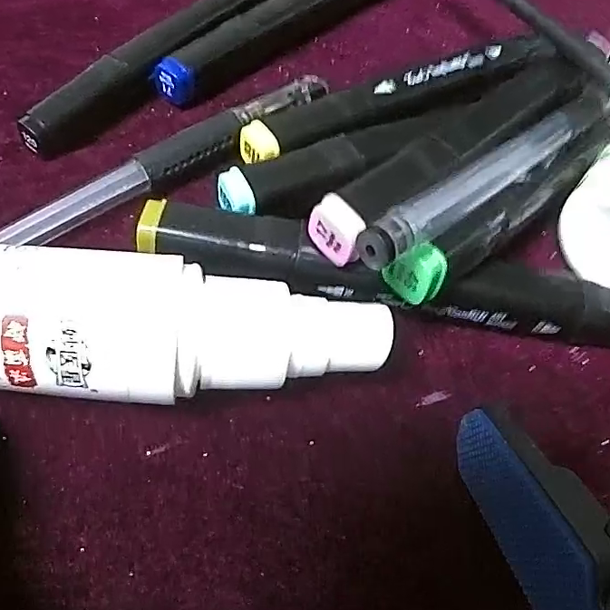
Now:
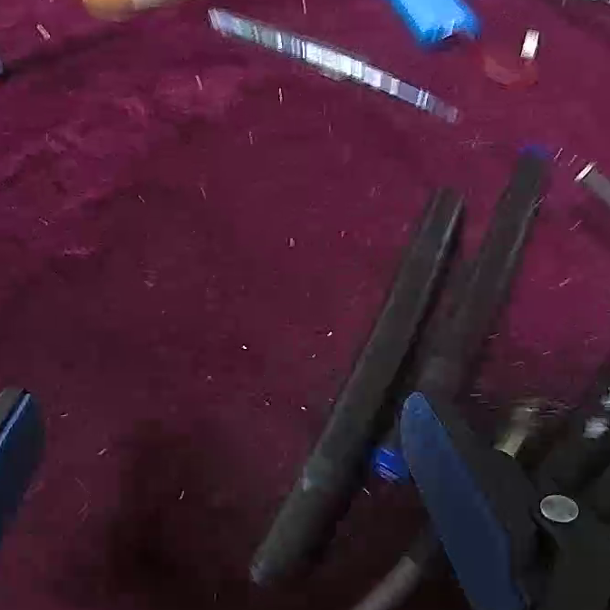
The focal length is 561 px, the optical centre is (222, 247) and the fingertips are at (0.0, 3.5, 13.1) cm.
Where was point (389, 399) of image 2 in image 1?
[186, 40]
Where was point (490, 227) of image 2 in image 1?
out of view
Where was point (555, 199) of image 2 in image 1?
out of view
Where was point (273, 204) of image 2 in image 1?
out of view
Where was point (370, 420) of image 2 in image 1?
[166, 50]
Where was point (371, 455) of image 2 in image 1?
[155, 66]
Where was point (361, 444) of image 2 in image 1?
[152, 60]
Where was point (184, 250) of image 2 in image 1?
out of view
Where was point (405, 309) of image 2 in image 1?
out of view
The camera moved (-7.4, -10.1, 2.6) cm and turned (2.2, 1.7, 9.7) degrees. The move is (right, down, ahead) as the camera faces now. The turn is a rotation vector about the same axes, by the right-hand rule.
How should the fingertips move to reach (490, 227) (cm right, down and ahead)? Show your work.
Match in image 1: out of view, so can't triangulate
Depth ≈ 18.2 cm
Right of the camera ≈ 9.5 cm
Down from the camera ≈ -0.7 cm
From the fingertips = (right, down, depth) - fingertips = (9.5, -0.7, 18.2) - (0.0, 3.5, 13.1) = (9.5, -4.2, 5.1) cm
Is that point where the fingertips would close? no
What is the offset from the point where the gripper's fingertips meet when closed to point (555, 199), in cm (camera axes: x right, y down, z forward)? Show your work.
Match in image 1: out of view, so can't triangulate
Depth ≈ 20.3 cm
Right of the camera ≈ 13.9 cm
Down from the camera ≈ -2.0 cm
From the fingertips = (right, down, depth) - fingertips = (13.9, -2.0, 20.3) - (0.0, 3.5, 13.1) = (13.9, -5.5, 7.2) cm
Is that point where the fingertips would close? no
